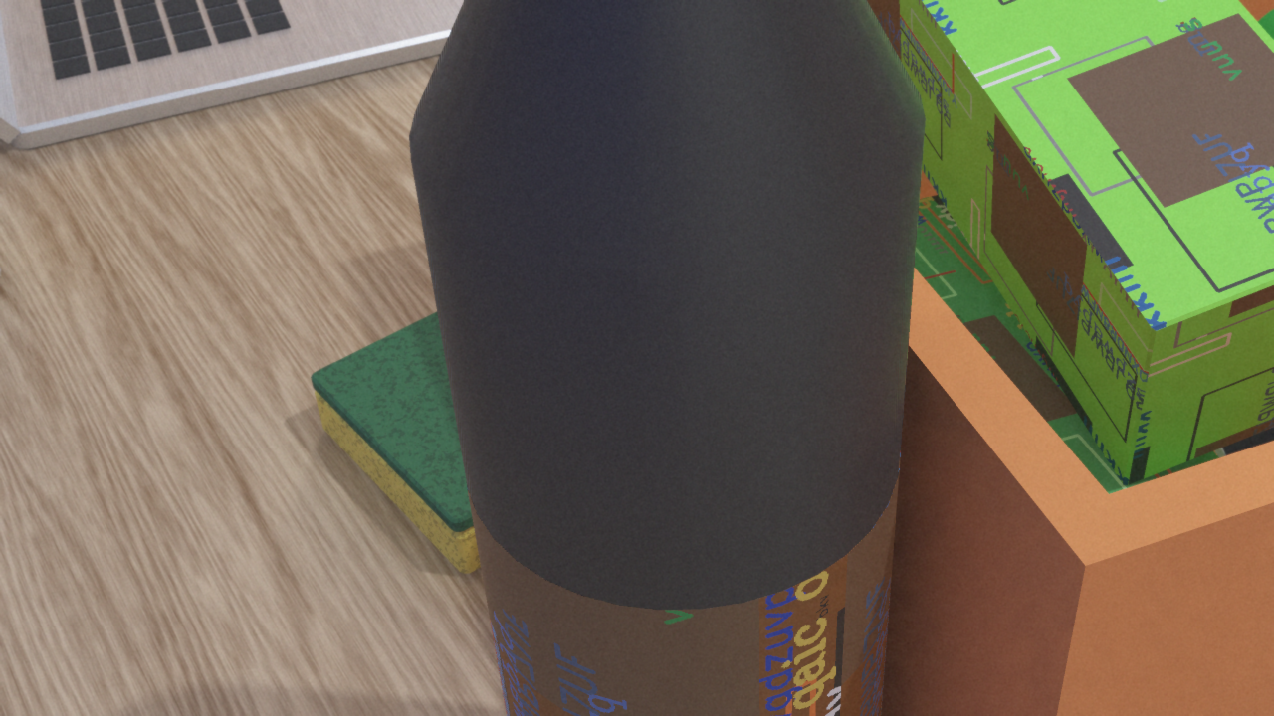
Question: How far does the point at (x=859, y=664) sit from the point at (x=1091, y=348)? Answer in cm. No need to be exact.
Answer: Approximately 12 centimeters

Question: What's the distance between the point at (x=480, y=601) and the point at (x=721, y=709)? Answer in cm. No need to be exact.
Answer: Approximately 20 centimeters

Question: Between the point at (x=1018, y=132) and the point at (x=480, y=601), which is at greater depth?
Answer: The point at (x=480, y=601)

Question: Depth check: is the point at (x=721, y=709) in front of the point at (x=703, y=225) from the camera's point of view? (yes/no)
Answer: No

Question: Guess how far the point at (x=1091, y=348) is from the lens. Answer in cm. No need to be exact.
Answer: Approximately 40 centimeters

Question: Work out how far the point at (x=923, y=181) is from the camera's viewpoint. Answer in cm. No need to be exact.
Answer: Approximately 60 centimeters

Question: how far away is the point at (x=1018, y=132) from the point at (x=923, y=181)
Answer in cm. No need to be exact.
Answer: Approximately 20 centimeters

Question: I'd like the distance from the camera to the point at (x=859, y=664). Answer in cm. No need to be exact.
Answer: Approximately 33 centimeters

